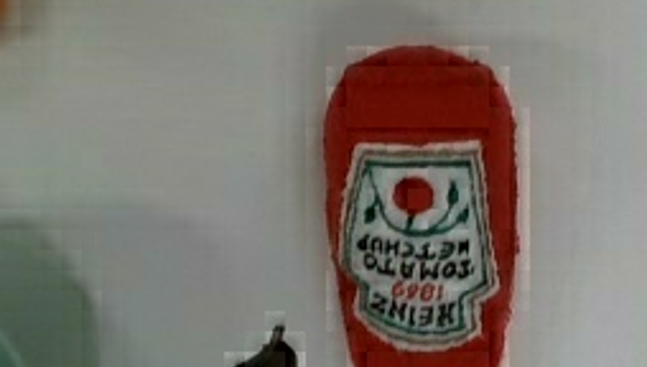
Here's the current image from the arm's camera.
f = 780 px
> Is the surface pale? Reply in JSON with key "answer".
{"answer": "yes"}
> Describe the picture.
A red fabric-like Heinz tomato ketchup bottle lies upside down on a pale surface, with a small dark object near the bottom, a blurry green shape at the lower left and a bit of orange at the top left corner.
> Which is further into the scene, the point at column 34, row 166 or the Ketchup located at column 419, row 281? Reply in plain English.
That would be the point at column 34, row 166.
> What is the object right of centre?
A toy ketchup bottle
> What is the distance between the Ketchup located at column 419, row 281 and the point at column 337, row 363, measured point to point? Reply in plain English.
2.4 in
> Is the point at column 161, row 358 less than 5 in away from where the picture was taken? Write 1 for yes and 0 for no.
0
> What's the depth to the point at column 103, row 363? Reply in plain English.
It's roughly 12.3 in from the lens.
